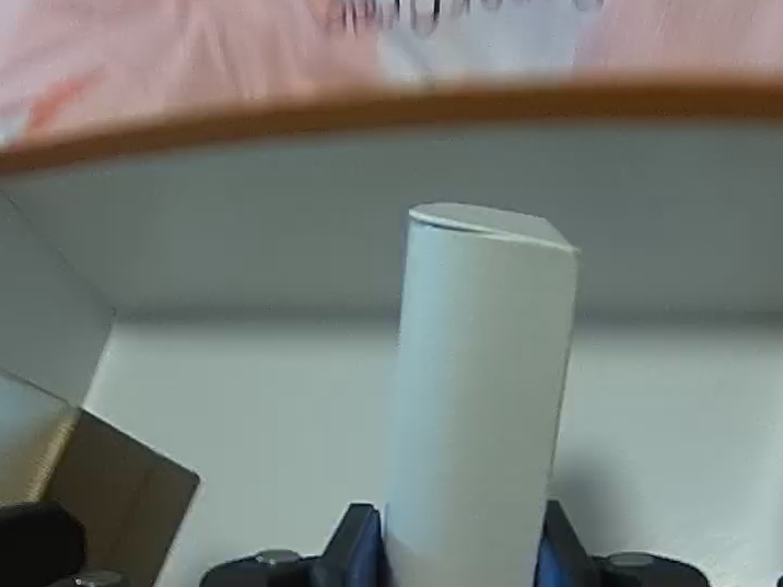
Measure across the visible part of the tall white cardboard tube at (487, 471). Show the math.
True span ≈ 2.4 cm
Edge pixels: (389, 462), (550, 478)
Span in pixels = √((550 − 389)² + (478 − 462)²) = 162 px
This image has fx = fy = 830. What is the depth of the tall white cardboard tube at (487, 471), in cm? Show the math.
Distance = focal length × true span ÷ span in pixels = 830 × 2.4 ÷ 162 = 12.3 cm
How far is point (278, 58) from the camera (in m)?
0.41
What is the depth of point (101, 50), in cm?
40.6
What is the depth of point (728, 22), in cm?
28.8
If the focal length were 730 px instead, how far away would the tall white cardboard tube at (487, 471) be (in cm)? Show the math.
Distance = focal length × true span ÷ span in pixels = 730 × 2.4 ÷ 162 = 10.8 cm
